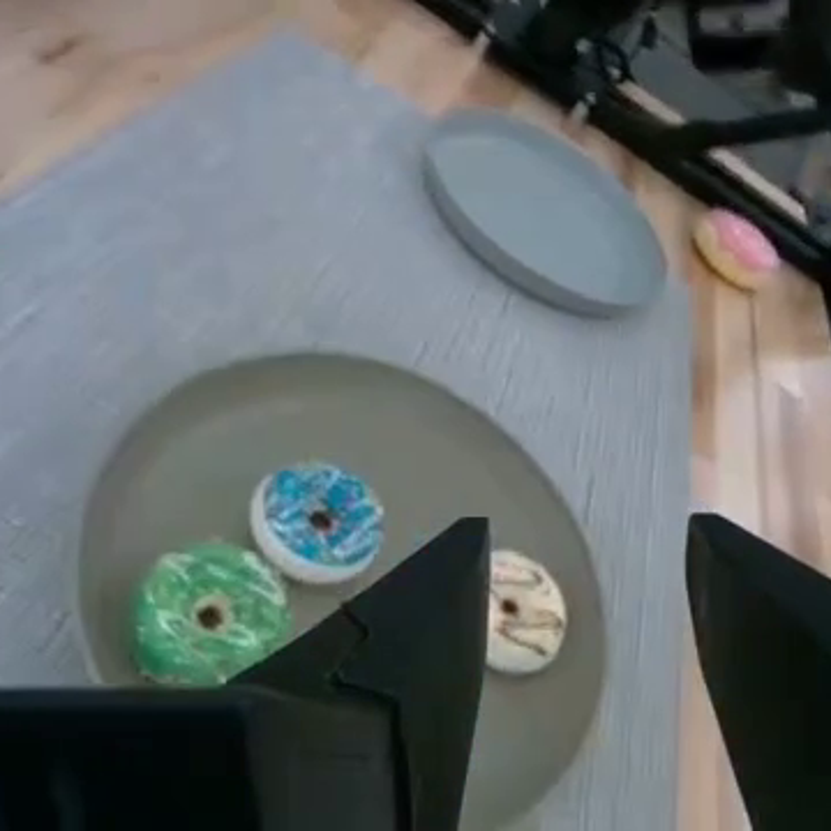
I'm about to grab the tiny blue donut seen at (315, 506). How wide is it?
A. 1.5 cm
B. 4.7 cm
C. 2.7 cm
B

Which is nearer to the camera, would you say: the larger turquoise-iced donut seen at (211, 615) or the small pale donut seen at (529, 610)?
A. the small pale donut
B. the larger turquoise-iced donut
B

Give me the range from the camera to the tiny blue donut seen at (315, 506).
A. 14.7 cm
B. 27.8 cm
B

